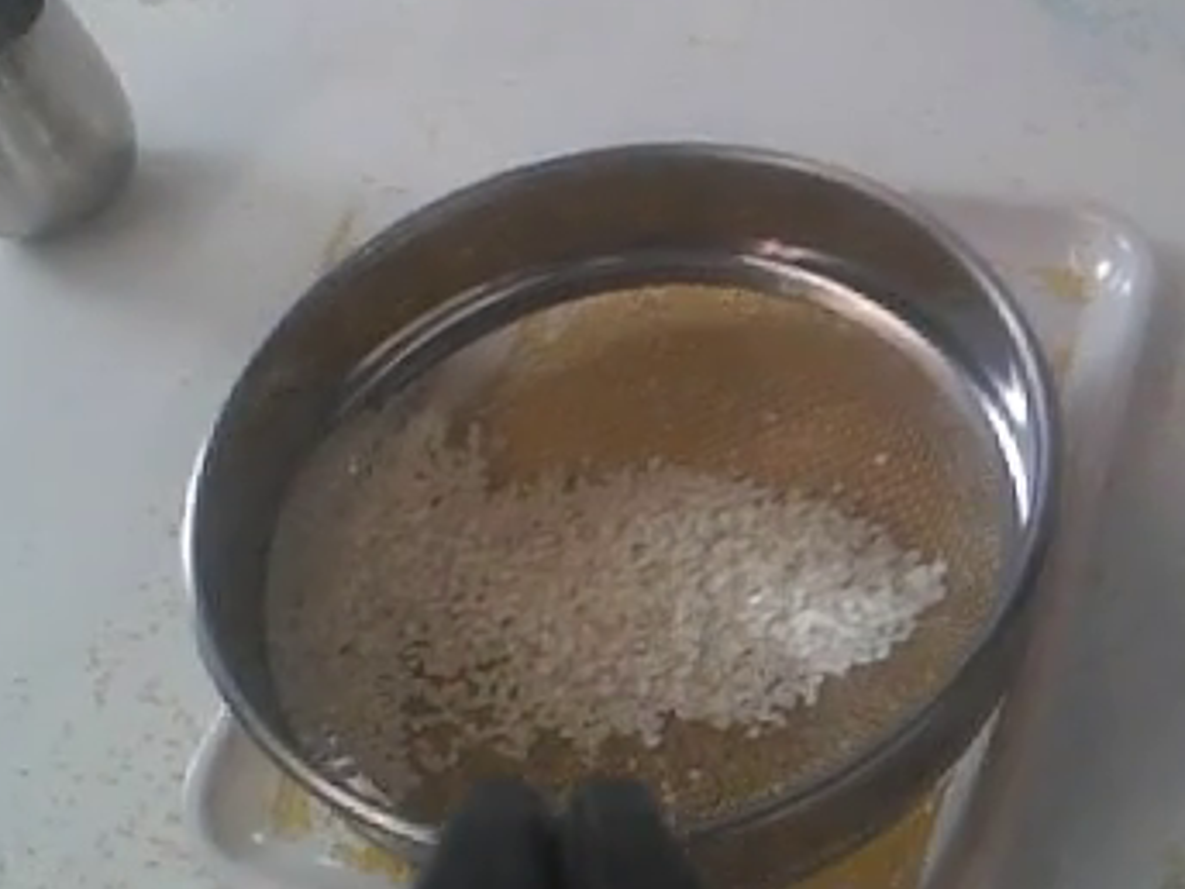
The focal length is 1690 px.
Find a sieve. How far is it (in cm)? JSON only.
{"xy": [704, 308], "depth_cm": 46.7}
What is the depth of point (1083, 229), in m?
0.463
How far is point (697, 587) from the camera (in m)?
0.412
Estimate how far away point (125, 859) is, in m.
0.420
